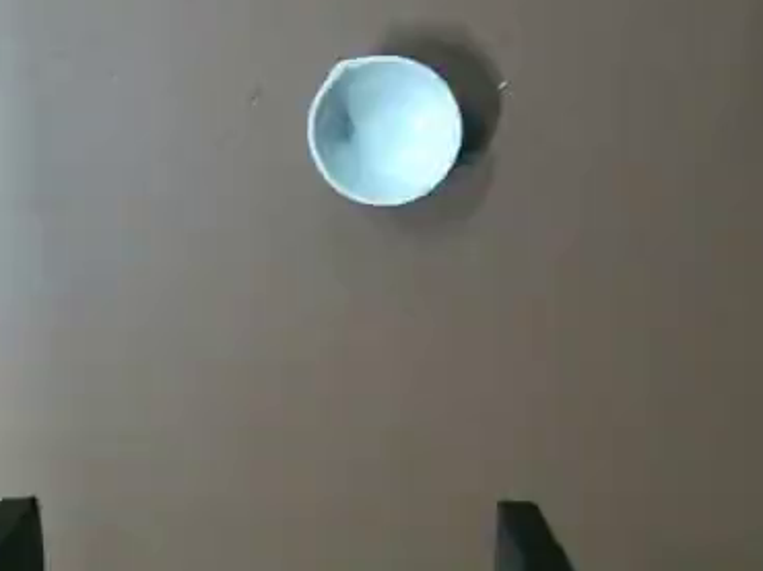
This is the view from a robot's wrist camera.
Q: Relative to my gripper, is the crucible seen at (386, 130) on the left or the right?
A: right
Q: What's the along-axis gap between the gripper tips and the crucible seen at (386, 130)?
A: ~21.5 centimetres
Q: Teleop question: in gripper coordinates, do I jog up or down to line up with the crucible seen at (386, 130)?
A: up
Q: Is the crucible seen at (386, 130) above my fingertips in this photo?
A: yes
